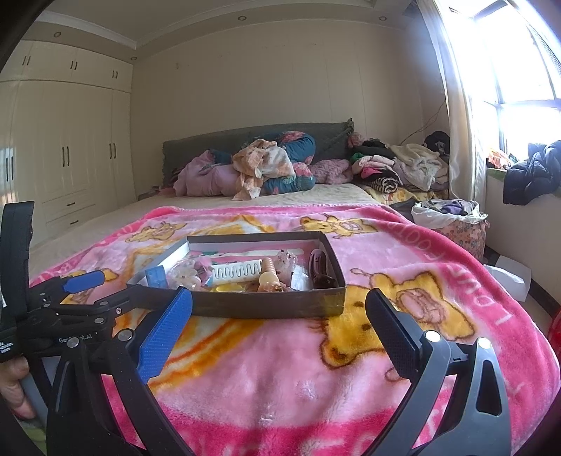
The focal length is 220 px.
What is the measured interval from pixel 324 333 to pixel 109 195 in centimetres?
297.6

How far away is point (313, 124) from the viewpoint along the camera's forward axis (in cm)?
207.8

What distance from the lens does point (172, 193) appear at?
1.85 metres

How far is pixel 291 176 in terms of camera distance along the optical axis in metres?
1.31

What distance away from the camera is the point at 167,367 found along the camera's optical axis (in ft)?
0.56

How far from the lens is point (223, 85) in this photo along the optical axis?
2.10 m

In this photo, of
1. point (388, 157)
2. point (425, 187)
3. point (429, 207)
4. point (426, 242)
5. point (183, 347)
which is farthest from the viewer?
point (388, 157)

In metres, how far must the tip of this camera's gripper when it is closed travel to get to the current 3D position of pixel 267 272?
0.15

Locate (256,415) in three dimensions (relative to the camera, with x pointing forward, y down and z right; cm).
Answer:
(12.9, 15.3, -1.8)

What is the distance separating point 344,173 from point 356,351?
5.694ft

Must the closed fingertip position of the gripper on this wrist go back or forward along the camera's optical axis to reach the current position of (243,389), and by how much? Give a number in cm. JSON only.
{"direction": "forward", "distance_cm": 2.7}

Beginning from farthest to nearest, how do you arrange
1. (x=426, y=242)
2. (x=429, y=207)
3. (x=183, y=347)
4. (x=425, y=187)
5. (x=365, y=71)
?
1. (x=365, y=71)
2. (x=425, y=187)
3. (x=429, y=207)
4. (x=426, y=242)
5. (x=183, y=347)

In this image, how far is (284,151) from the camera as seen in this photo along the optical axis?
1326 mm

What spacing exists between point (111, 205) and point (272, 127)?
2.23 meters

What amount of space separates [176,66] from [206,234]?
284.5 centimetres

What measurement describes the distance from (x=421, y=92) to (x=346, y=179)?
1.61 metres

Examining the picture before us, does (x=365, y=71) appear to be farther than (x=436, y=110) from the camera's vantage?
Yes

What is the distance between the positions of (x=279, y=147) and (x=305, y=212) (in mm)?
741

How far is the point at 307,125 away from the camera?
2079mm

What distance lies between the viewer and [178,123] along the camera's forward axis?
226.9cm

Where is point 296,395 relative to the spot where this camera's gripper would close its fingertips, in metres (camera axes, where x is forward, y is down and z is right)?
(0.015, 0.106, 0.014)

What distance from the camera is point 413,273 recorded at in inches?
11.70

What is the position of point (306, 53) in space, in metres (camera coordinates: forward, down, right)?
(1.891, -2.082, 0.327)

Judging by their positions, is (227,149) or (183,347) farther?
(227,149)

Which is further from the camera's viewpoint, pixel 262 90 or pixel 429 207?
pixel 262 90

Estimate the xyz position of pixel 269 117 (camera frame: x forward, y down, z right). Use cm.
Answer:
(218.6, -126.6, -10.6)

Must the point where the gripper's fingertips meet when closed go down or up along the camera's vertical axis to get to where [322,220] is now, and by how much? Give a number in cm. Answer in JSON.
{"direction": "up", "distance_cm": 6.8}
